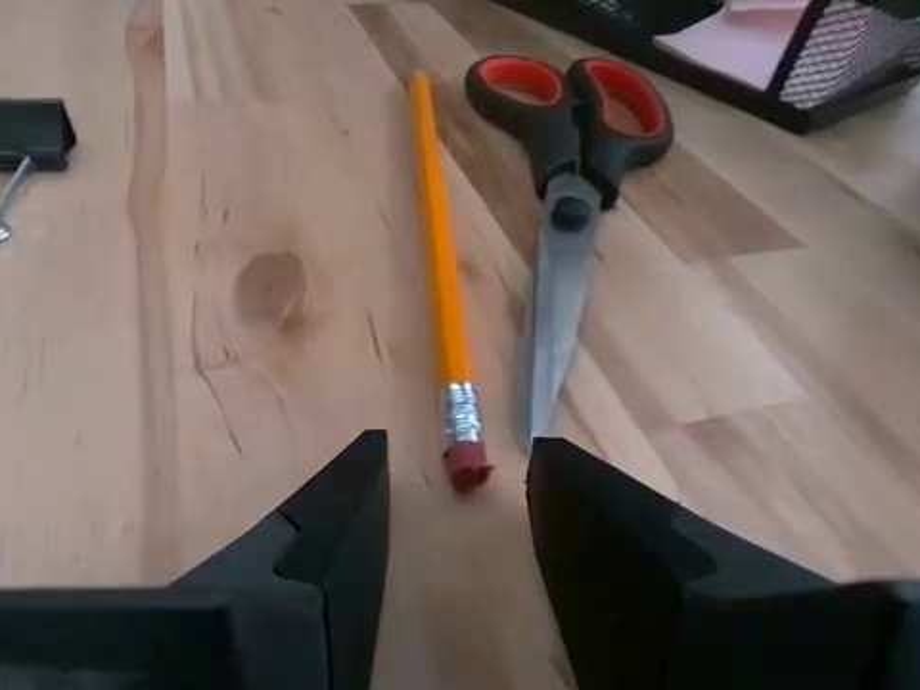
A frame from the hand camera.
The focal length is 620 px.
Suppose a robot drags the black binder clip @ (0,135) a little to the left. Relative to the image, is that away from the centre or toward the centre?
Away from the centre.
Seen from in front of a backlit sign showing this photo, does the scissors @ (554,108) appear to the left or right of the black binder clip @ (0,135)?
Right.
